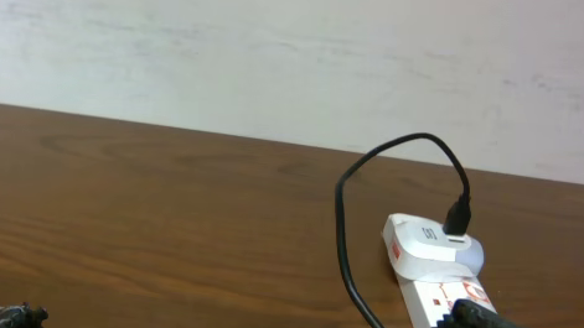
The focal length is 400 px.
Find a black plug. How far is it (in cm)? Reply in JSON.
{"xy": [459, 214], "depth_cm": 33.3}
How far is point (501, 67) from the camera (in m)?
0.533
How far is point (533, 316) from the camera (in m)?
0.342
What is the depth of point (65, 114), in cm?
64.3
